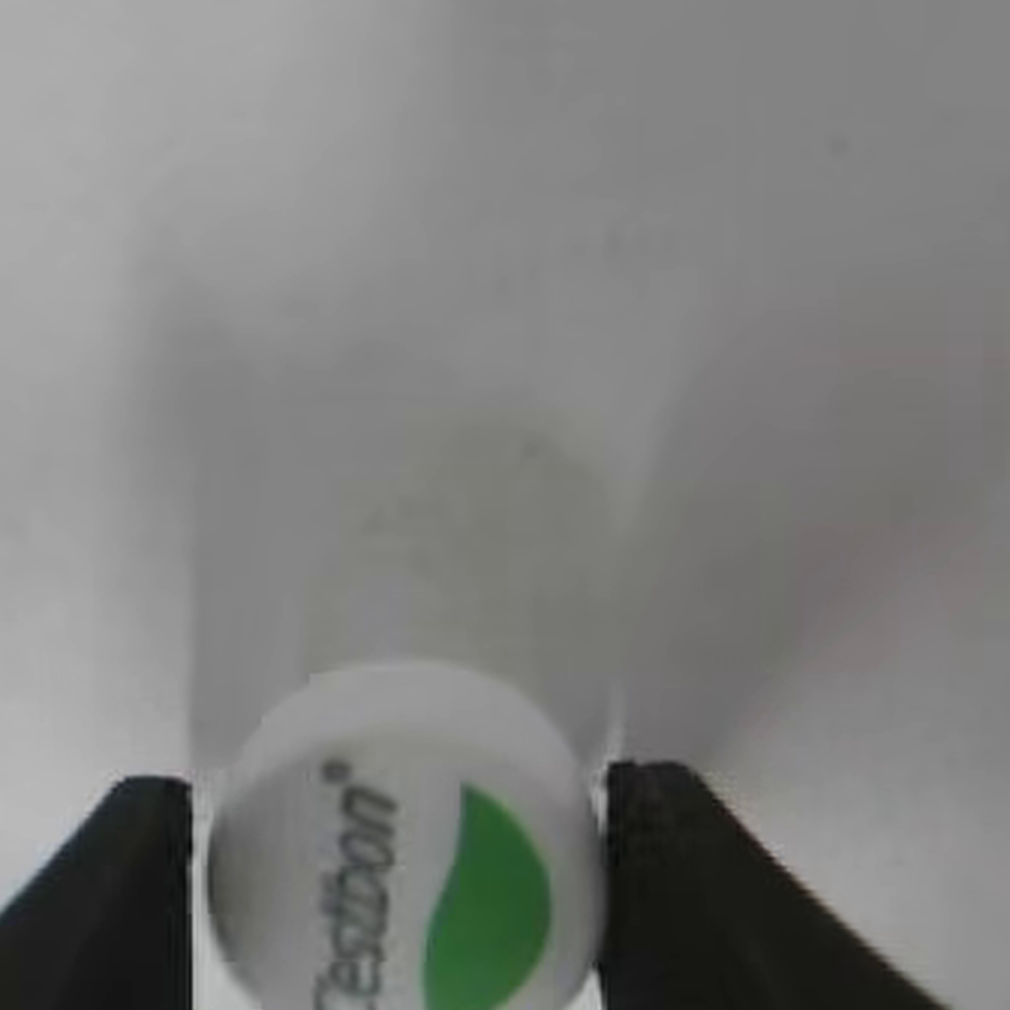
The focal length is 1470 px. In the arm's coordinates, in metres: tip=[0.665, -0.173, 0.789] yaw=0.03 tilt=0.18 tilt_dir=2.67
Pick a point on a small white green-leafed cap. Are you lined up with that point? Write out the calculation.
Small white green-leafed cap: at (401, 906)
Where the gripper would land: (398, 879)
Error right in the image ≈ 0.001 m
Error up in the image ≈ 0.004 m
Image right, in the arm's axes = (cos(yaw), sin(yaw)) = (cos(0.03), sin(0.03)) = (1.000, 0.030)
Image up, in the arm's axes = (-sin(yaw), cos(yaw)) = (-0.030, 1.000)
Move = error right × image right + error up × image up = 0.001 × (1.000, 0.030) + 0.004 × (-0.030, 1.000) = (0.001, 0.004) m
Goal = tip + move = (0.665, -0.173) + (0.001, 0.004) = (0.666, -0.169) m
Length of the move = √(0.001² + 0.004²) = 0.004 m
Lined up (within 0.02 m)? 0.004 < 0.02, so yes
